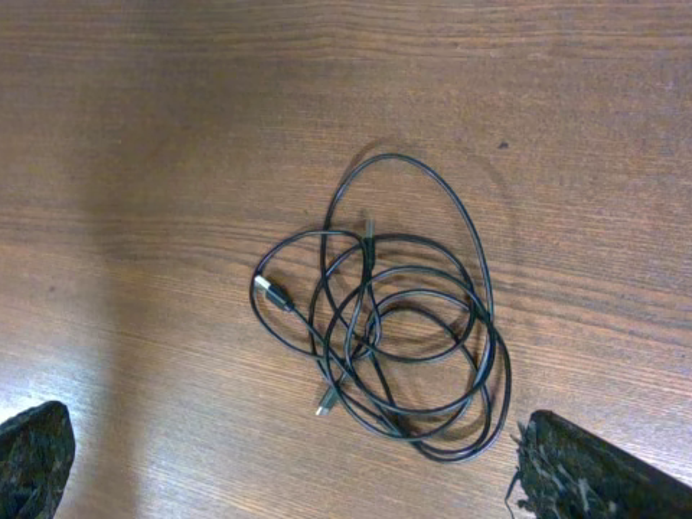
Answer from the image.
What depth would a depth sensor at the camera report for the spot at x=359, y=495? No need to be exact.
approx. 12 inches
From the camera, how far is the spot at x=430, y=121? No need to be exact.
approx. 13 inches
Checking: how far is the spot at x=554, y=143 from my camera right now? No need to be exact.
approx. 12 inches
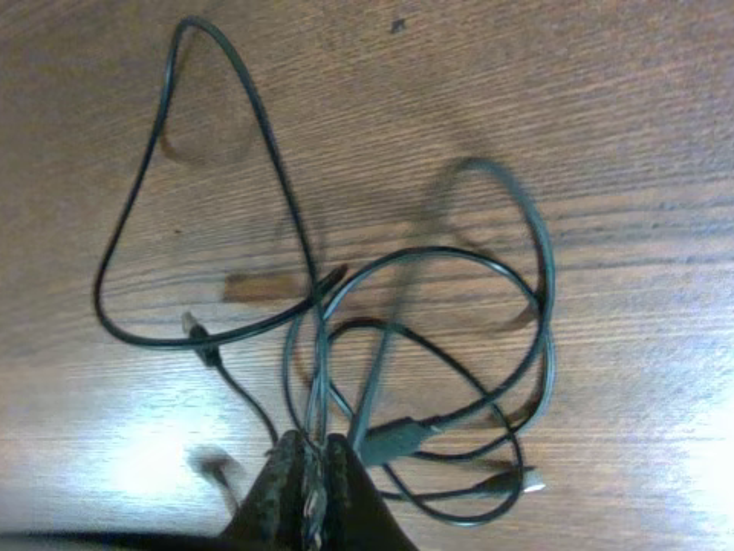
What depth would a depth sensor at the camera report for the spot at x=329, y=358? No need to be exact.
approx. 9 inches
From the camera, how far is the spot at x=361, y=187? No need to be exact.
approx. 8 inches
Checking: how far is the spot at x=422, y=100 from my camera right now? No need to be exact.
approx. 8 inches
